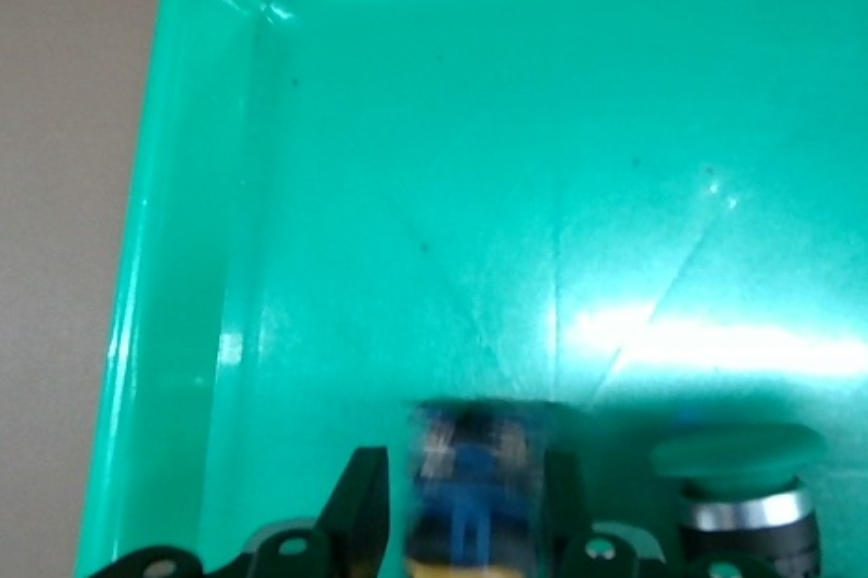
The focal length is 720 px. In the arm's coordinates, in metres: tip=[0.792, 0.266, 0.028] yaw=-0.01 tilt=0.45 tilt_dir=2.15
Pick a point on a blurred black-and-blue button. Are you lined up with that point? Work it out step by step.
Blurred black-and-blue button: pixel (474, 499)
Going straight down, the gripper lands at: (468, 495)
Gap right in the image ≈ 0.009 m
Gap up in the image ≈ 0.002 m
Image right, in the arm's axes = (cos(yaw), sin(yaw)) = (cos(-0.01), sin(-0.01)) = (1.000, -0.010)
Image up, in the arm's axes = (-sin(yaw), cos(yaw)) = (0.010, 1.000)
Move = gap right * image right + gap up * image up = 0.009 * (1.000, -0.010) + 0.002 * (0.010, 1.000) = (0.009, 0.002) m
Target = tip + move = (0.792, 0.266) + (0.009, 0.002) = (0.801, 0.268) m
Length of the move = sqrt(0.009^2 + 0.002^2) = 0.009 m
Lined up (within 0.02 m)? 0.009 < 0.02, so yes
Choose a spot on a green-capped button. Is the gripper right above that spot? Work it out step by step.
Green-capped button: pixel (746, 484)
Going straight down, the gripper lands at: (468, 495)
Gap right in the image ≈ 0.061 m
Gap up in the image ≈ 0.003 m
Image right, in the arm's axes = (cos(yaw), sin(yaw)) = (cos(-0.01), sin(-0.01)) = (1.000, -0.010)
Image up, in the arm's axes = (-sin(yaw), cos(yaw)) = (0.010, 1.000)
Move = gap right * image right + gap up * image up = 0.061 * (1.000, -0.010) + 0.003 * (0.010, 1.000) = (0.061, 0.002) m
Target = tip + move = (0.792, 0.266) + (0.061, 0.002) = (0.853, 0.268) m
Length of the move = sqrt(0.061^2 + 0.002^2) = 0.061 m
Lined up (within 0.02 m)? 0.061 >= 0.02, so no
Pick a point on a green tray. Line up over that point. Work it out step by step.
Green tray: pixel (662, 121)
Going straight down, the gripper lands at: (468, 495)
Gap right in the image ≈ 0.048 m
Gap up in the image ≈ 0.097 m
Image right, in the arm's axes = (cos(yaw), sin(yaw)) = (cos(-0.01), sin(-0.01)) = (1.000, -0.010)
Image up, in the arm's axes = (-sin(yaw), cos(yaw)) = (0.010, 1.000)
Move = gap right * image right + gap up * image up = 0.048 * (1.000, -0.010) + 0.097 * (0.010, 1.000) = (0.049, 0.097) m
Target = tip + move = (0.792, 0.266) + (0.049, 0.097) = (0.841, 0.363) m
Length of the move = sqrt(0.049^2 + 0.097^2) = 0.109 m
Lined up already (within 0.02 m)? 0.109 >= 0.02, so no
